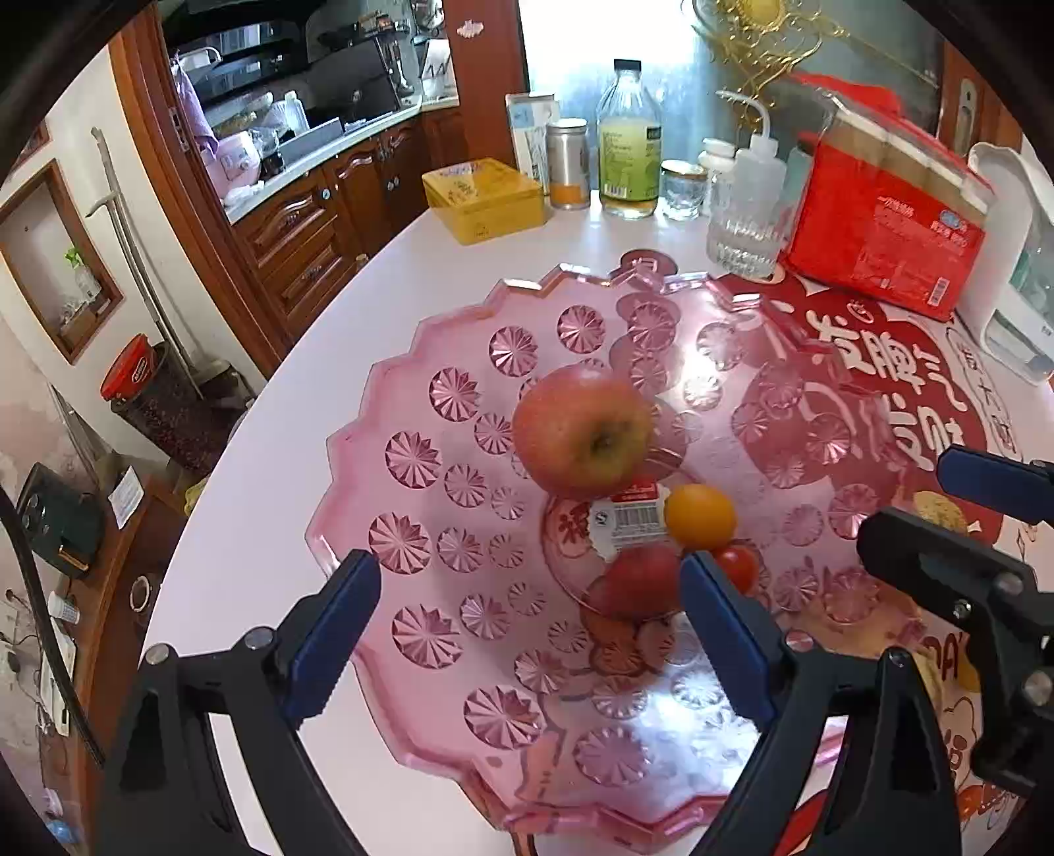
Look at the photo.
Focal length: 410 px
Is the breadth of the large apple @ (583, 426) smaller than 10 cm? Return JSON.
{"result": true}

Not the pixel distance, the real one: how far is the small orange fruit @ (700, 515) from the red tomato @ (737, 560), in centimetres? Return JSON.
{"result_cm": 2.7}

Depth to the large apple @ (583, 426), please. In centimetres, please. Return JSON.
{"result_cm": 17.2}

